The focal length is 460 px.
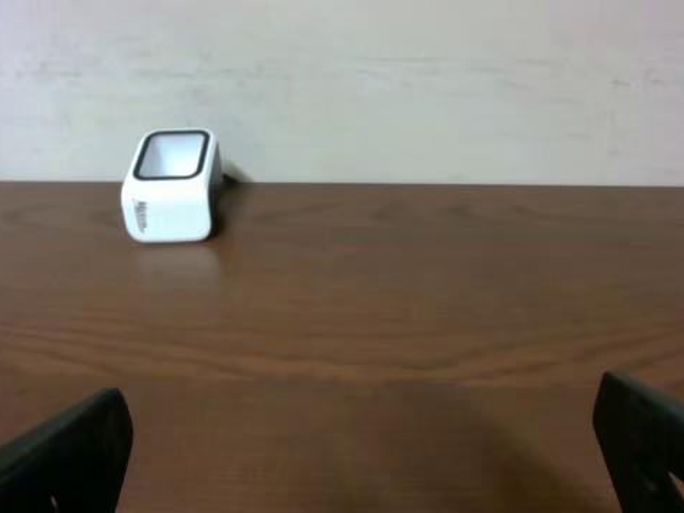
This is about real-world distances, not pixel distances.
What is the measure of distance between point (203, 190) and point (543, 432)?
35.9cm

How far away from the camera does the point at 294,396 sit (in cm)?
30.8

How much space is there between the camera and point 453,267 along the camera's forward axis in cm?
43.4

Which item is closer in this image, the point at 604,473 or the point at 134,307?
the point at 604,473

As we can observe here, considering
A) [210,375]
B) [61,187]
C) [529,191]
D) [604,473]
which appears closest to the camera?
[604,473]

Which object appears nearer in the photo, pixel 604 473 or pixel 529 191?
pixel 604 473

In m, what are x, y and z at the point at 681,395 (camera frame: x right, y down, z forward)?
(0.223, 0.091, 0.296)

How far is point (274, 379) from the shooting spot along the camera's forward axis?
0.322 m

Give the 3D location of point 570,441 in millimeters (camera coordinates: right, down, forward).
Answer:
(137, 110, 272)

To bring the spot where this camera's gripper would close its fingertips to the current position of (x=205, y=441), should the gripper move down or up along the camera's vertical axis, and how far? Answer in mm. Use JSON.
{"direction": "down", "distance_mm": 77}

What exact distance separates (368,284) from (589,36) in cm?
37.6

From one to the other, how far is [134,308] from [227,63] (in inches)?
12.17

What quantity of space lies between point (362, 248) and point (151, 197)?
214 millimetres

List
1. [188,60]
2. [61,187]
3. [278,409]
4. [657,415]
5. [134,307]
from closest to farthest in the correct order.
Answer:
[657,415] < [278,409] < [134,307] < [188,60] < [61,187]

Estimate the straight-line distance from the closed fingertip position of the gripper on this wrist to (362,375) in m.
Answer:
0.232

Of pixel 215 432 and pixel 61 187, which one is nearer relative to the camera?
pixel 215 432

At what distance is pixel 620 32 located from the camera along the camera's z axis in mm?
496

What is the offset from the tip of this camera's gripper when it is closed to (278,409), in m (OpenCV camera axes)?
(-0.043, 0.065, 0.205)

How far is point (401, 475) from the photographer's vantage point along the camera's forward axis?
0.257 m

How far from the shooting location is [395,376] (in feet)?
1.052

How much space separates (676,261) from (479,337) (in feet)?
0.776

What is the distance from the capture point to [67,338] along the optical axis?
14.31 inches

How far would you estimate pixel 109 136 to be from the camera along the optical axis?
1.954 ft

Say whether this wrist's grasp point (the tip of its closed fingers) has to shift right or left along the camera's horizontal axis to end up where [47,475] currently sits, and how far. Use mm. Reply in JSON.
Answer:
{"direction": "left", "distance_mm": 47}

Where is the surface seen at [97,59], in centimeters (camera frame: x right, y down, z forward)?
(-28.8, -23.3, 54.7)

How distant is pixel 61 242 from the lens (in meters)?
0.493

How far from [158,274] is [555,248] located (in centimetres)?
38.6
